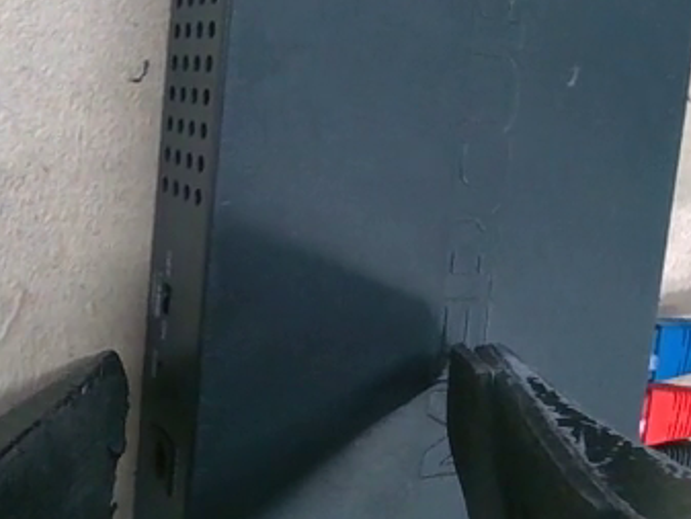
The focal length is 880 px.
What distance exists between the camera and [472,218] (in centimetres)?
15.2

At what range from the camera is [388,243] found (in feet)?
0.474

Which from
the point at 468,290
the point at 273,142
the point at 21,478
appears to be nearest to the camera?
the point at 21,478

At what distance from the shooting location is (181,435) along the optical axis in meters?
0.139

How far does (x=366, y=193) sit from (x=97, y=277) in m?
0.047

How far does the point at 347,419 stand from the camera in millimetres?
148

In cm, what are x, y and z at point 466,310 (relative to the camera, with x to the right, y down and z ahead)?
(2.1, 0.9, 15.6)

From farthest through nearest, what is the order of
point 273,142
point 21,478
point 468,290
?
point 468,290
point 273,142
point 21,478

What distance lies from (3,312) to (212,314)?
36mm

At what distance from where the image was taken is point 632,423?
18.3 cm

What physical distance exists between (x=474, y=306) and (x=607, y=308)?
33 millimetres

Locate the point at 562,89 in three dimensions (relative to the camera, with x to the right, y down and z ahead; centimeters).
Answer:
(3.9, -3.1, 15.6)

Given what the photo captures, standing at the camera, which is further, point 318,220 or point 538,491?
point 318,220

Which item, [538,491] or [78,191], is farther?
[78,191]

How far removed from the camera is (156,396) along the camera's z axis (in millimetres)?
146

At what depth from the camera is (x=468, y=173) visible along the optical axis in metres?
0.150

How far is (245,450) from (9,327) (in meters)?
0.043

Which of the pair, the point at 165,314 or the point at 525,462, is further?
the point at 165,314

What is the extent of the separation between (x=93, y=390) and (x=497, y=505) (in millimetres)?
56

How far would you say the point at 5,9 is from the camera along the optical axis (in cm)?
13.2

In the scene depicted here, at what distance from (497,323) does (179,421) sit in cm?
5.9

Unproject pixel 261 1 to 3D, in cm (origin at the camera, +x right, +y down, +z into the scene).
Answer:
(-1.2, -3.8, 12.6)

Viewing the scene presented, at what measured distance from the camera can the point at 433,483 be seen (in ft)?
0.524
